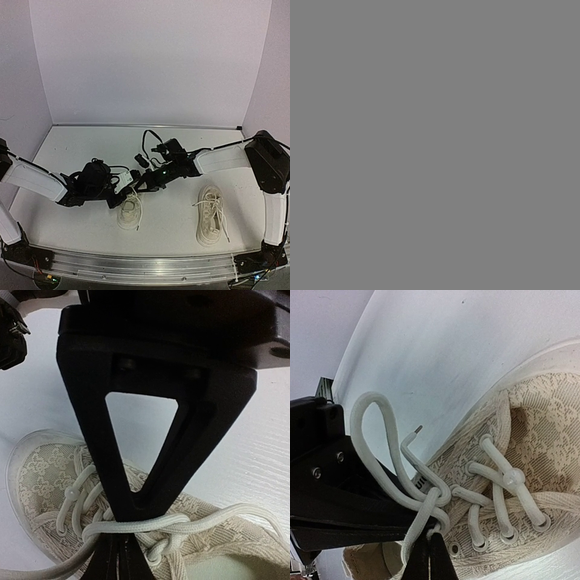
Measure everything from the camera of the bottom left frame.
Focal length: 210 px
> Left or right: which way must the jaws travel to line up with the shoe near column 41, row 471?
left
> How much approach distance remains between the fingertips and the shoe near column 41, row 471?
0.058 m
